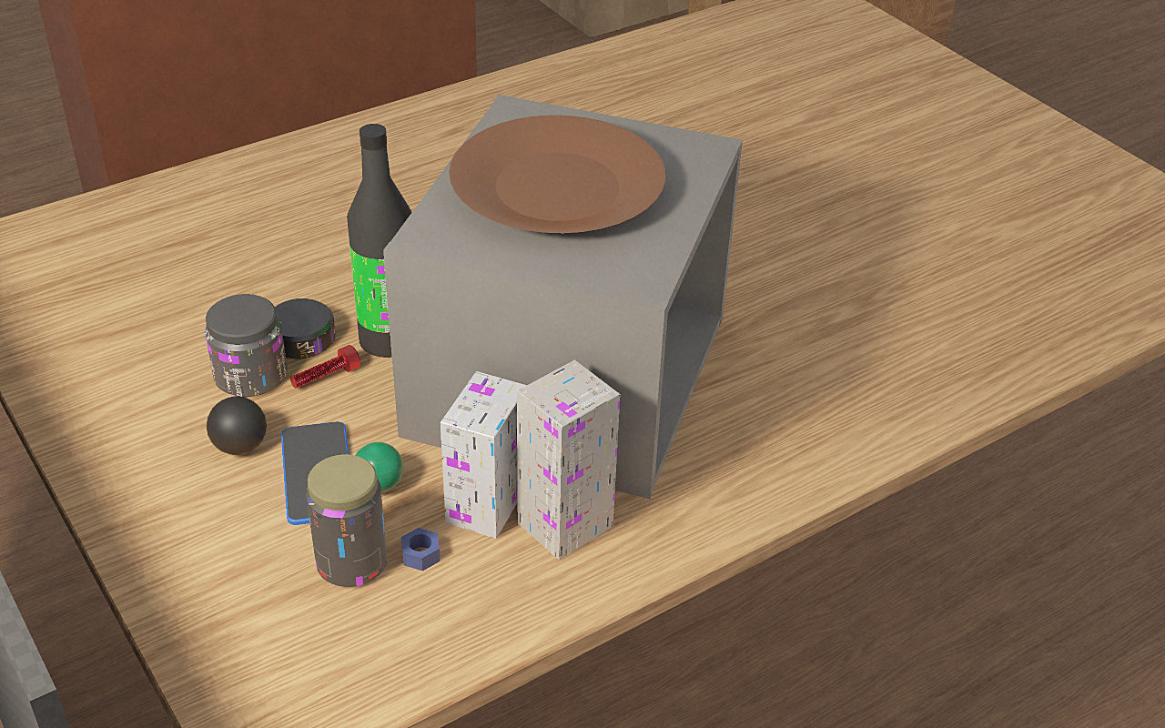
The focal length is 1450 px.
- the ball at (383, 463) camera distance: 5.2 feet
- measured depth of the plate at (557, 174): 5.3 feet
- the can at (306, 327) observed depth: 5.8 feet
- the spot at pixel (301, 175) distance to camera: 6.9 feet
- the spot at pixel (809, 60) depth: 7.9 feet
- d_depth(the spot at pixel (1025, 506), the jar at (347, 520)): 4.4 feet
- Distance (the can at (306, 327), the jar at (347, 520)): 1.3 feet
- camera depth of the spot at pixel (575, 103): 7.5 feet
